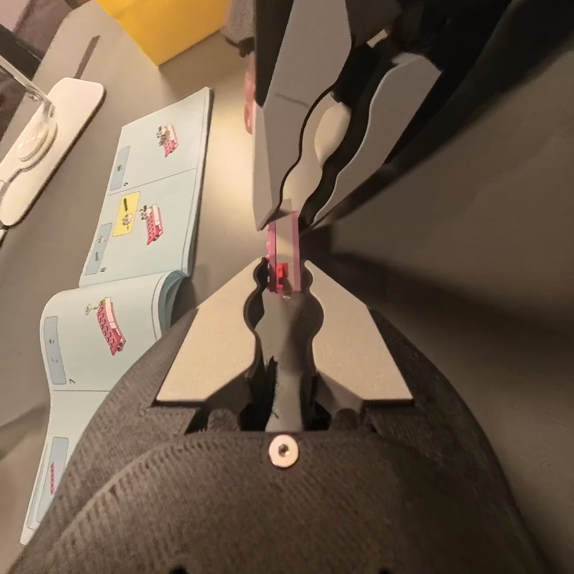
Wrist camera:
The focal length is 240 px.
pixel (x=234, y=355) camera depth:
3 inches
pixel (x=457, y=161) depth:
5 inches
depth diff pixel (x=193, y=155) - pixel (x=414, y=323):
4 inches
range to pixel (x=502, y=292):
5 inches
